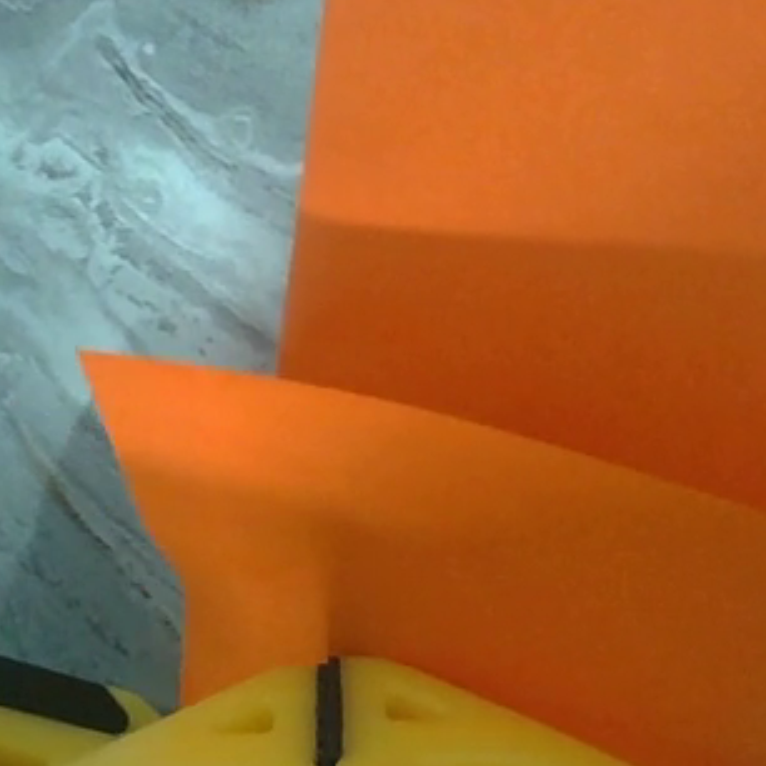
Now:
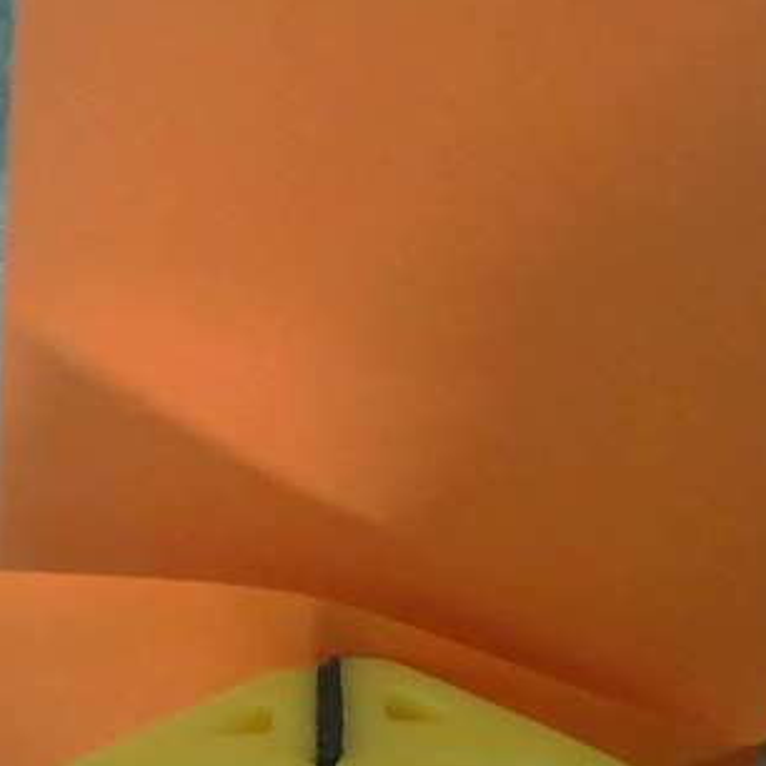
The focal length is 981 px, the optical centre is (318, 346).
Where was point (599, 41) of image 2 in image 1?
out of view
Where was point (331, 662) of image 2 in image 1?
on the gripper
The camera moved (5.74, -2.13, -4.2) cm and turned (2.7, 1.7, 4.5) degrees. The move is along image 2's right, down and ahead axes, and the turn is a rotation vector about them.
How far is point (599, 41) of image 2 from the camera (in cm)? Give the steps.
In image 1: out of view, so can't triangulate
Estimated depth ≈ 7.5 cm
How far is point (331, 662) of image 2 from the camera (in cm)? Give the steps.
In image 1: it moves with the camera, so can't triangulate
Estimated depth ≈ 9.2 cm
